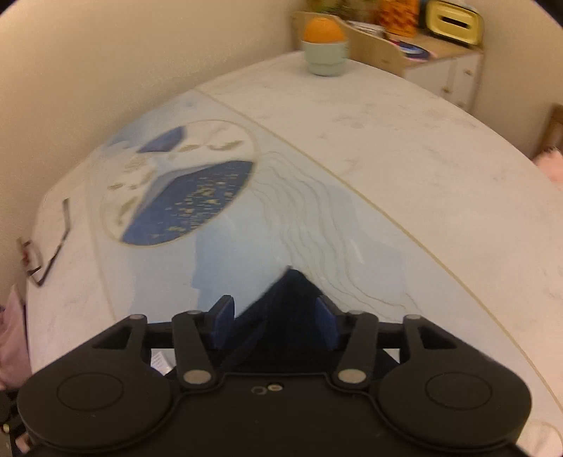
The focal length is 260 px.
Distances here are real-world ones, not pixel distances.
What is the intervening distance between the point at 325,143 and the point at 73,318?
0.391 metres

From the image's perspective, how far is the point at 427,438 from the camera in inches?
1.42

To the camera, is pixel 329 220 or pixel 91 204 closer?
pixel 329 220

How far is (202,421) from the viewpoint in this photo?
0.044m

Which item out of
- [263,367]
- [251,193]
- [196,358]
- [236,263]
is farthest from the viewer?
[251,193]

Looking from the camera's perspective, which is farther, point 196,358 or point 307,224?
point 307,224

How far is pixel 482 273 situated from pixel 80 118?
0.747 meters

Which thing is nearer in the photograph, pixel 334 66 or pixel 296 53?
pixel 334 66

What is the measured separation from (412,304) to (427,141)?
0.240 metres

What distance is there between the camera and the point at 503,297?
189 millimetres

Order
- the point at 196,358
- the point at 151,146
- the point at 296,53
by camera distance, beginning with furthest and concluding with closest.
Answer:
the point at 296,53 > the point at 151,146 > the point at 196,358

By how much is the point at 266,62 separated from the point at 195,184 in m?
0.410

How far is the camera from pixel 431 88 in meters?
0.523

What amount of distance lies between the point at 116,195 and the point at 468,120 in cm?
58.4

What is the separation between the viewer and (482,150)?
29.1 centimetres

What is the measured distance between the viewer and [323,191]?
0.284 metres

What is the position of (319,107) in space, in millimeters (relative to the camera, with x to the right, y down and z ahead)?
(65, -217, 378)

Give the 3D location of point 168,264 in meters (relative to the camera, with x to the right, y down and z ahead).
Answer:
(-0.116, 0.021, 0.264)

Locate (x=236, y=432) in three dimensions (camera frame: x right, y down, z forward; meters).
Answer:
(-0.008, 0.037, 0.042)

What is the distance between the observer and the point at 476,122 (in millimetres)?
327

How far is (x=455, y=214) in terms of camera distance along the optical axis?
0.804ft

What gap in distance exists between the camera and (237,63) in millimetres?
568

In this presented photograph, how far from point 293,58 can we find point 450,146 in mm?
420
